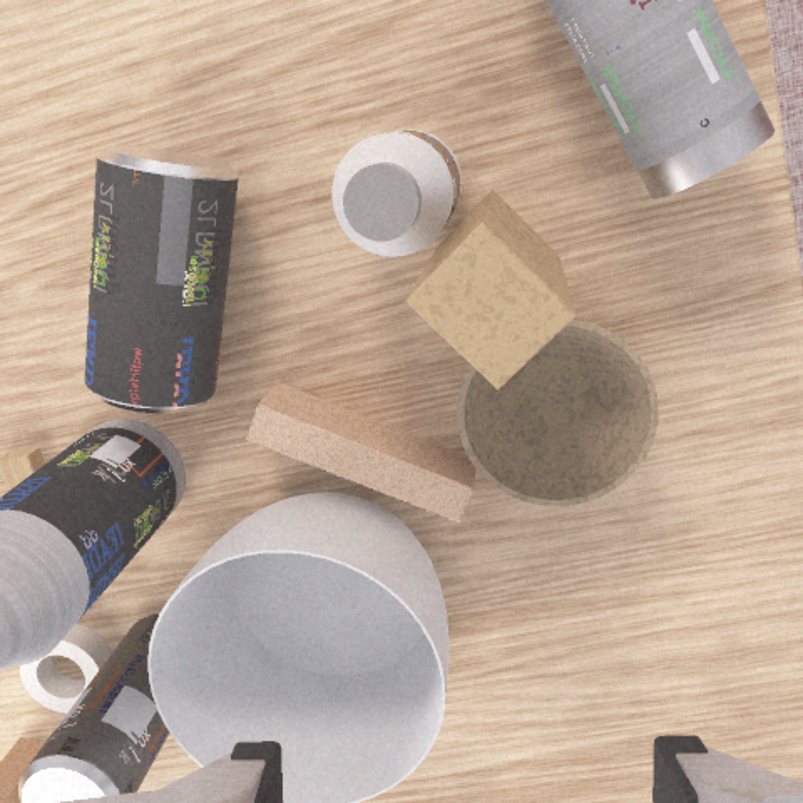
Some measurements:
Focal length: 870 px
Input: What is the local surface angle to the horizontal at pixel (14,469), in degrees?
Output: 1 degree
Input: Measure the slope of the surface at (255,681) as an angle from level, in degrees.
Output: 77 degrees
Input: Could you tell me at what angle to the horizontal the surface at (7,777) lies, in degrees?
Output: 90 degrees
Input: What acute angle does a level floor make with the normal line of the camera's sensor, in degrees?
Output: 70 degrees
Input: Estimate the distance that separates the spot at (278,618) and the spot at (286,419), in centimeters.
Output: 14.5 cm
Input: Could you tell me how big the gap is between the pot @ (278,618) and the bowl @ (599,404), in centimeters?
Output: 5.5 cm
